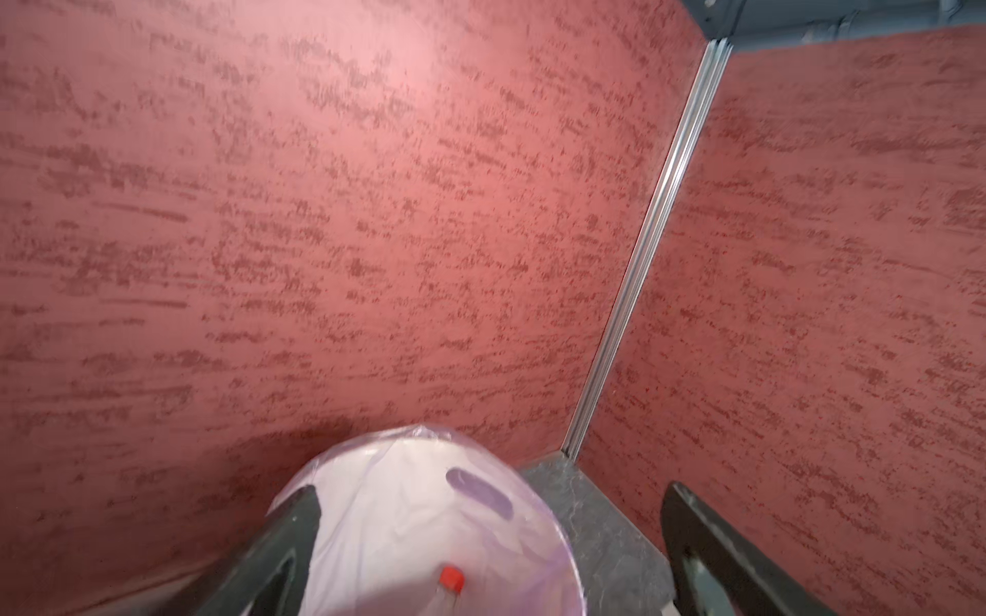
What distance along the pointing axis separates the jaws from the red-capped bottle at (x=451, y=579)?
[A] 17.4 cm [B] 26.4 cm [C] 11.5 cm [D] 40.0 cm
[A] 17.4 cm
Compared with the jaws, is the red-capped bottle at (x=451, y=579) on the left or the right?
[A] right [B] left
[B] left
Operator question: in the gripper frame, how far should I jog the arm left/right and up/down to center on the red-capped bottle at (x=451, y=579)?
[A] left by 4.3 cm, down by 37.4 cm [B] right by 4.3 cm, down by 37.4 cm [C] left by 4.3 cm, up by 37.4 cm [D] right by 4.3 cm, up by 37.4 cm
[A] left by 4.3 cm, down by 37.4 cm
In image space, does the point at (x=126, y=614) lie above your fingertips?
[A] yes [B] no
[B] no
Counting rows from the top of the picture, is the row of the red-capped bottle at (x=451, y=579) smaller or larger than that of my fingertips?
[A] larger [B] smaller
[A] larger
